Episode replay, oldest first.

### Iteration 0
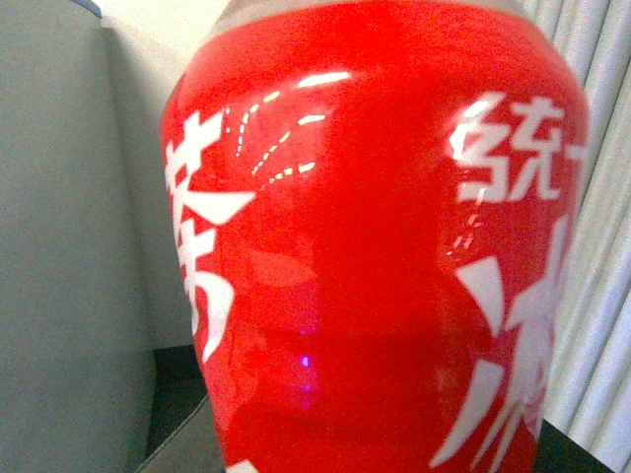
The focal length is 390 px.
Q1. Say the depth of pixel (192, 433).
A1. Estimated at 7.3 centimeters.

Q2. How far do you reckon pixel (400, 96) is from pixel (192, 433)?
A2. Approximately 7.2 centimeters.

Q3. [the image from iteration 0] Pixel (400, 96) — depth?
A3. Close to 6.8 centimeters.


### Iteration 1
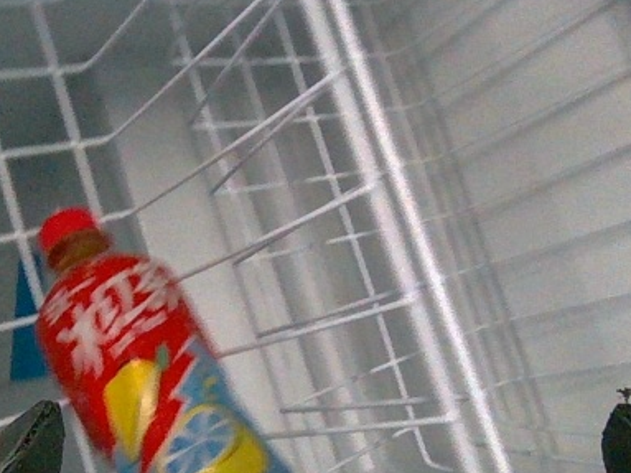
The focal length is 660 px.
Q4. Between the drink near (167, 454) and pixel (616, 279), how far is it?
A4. About 31.4 centimeters, straight-line.

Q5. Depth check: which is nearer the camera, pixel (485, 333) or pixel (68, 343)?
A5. Looks like pixel (68, 343).

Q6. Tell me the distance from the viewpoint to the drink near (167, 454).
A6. Somewhere near 23.5 centimeters.

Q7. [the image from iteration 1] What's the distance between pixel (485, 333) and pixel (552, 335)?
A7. It comes to 5.6 centimeters.

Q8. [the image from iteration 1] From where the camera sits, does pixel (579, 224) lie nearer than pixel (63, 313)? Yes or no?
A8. No.

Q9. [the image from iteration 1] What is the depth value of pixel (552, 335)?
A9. Estimated at 46.7 centimeters.

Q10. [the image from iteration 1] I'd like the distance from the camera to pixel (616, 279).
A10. The depth is 42.4 centimeters.

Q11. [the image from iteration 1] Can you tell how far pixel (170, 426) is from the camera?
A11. I'd say 23.9 centimeters.

